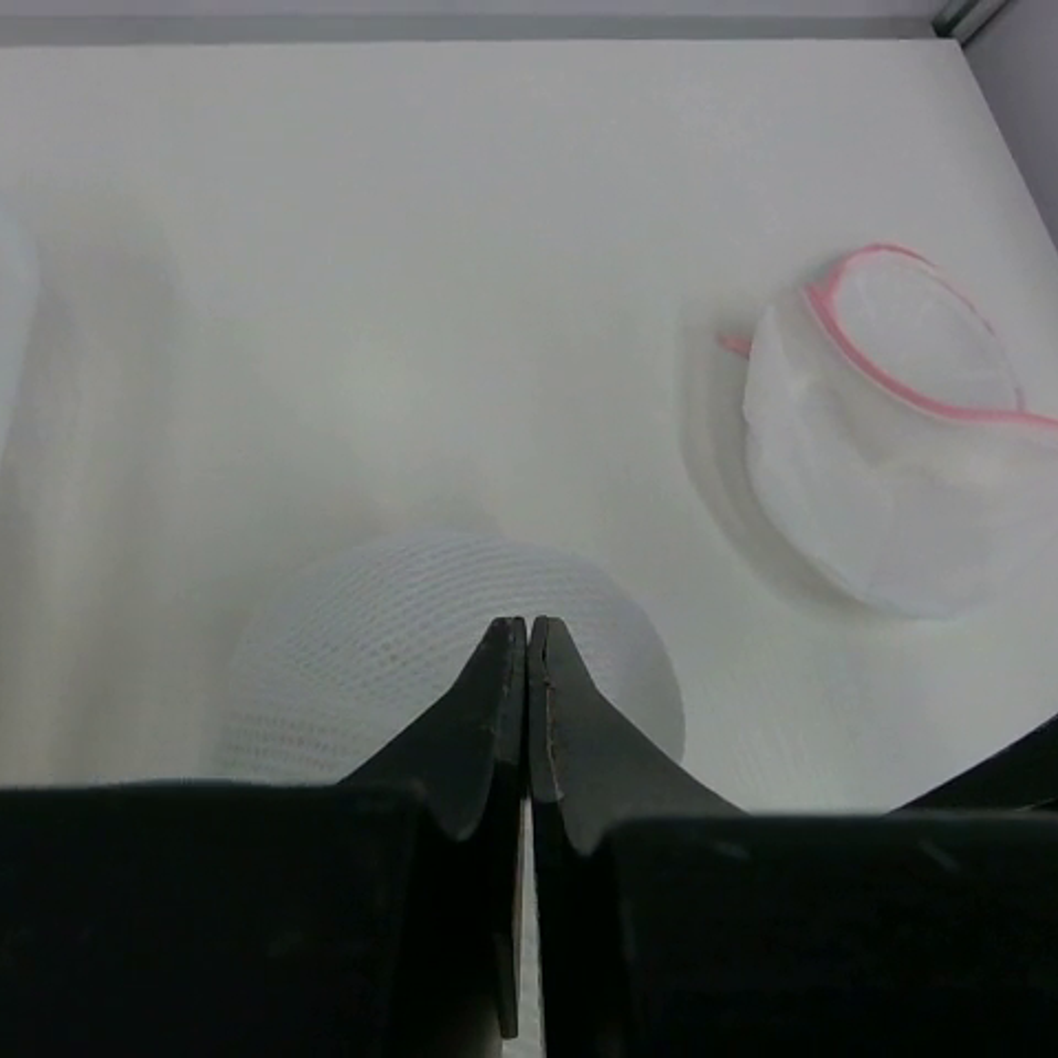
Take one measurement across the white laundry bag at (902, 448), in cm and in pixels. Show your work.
Physical size ≈ 19.7 cm
Opposite edges: (776, 301), (1010, 573)
Apparent size = √((1010 - 776)² + (573 - 301)²) = 359 px
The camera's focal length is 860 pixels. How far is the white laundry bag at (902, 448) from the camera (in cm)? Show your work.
Depth = focal length · physical size / apparent size = 860 · 19.7 / 359 = 47.2 cm
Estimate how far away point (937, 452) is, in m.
0.456
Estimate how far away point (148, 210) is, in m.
0.421
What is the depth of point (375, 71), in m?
0.486
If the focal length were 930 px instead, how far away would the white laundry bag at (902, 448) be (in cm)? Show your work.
Depth = focal length · physical size / apparent size = 930 · 19.7 / 359 = 51.0 cm
